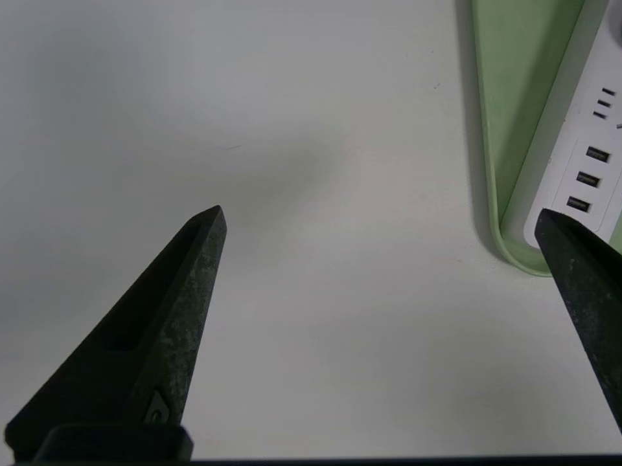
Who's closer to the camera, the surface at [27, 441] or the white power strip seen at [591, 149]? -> surface at [27, 441]
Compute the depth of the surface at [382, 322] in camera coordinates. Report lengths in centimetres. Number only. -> 25.1
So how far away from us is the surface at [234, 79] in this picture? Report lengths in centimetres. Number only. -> 24.8
